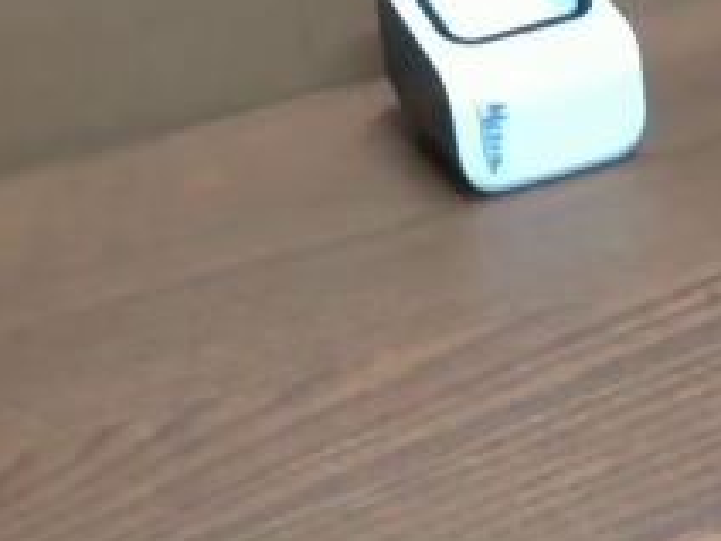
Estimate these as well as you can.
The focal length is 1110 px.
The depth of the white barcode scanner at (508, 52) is 19.5 inches.
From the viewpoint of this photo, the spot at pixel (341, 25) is 25.0 inches away.
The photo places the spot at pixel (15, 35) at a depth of 22.9 inches.
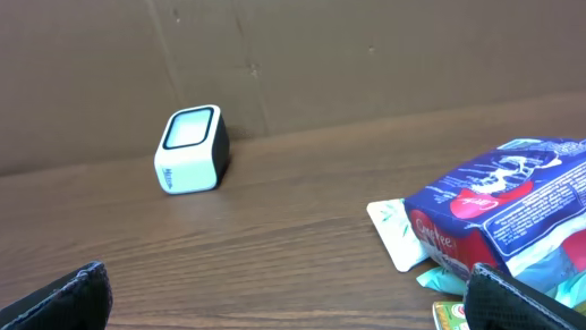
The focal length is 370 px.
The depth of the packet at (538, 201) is 8.0 inches.
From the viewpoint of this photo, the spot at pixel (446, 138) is 20.1 inches away.
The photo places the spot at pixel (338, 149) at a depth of 22.0 inches.
